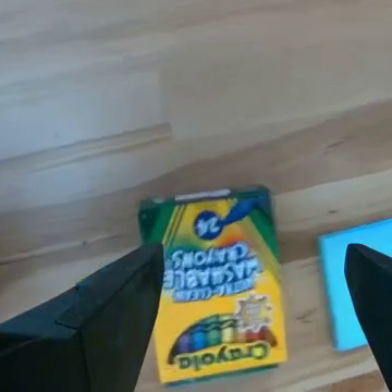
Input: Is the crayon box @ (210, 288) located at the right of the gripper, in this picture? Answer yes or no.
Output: no
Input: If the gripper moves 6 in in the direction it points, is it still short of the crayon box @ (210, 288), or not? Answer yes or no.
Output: no
